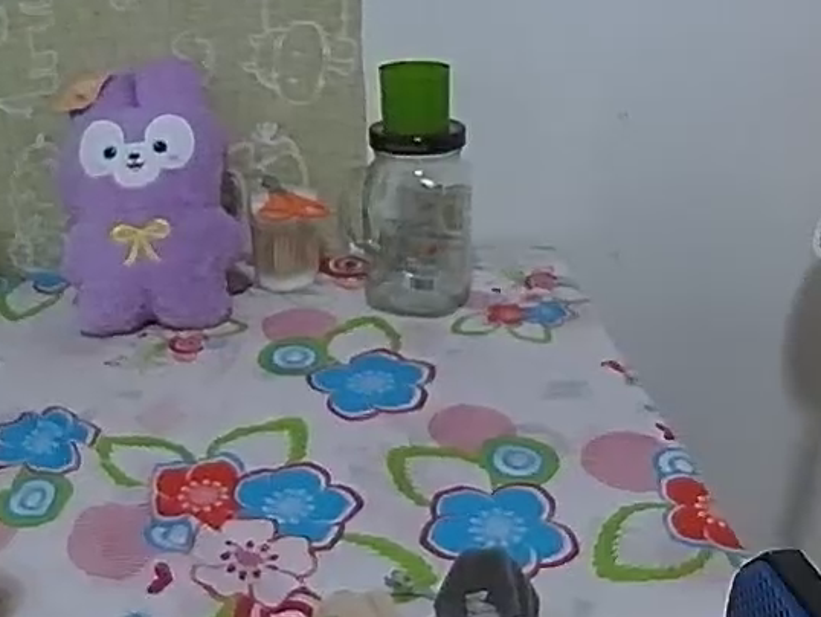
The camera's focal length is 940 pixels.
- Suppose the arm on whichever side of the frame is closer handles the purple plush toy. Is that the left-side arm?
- yes
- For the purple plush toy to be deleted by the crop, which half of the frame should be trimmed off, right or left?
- left
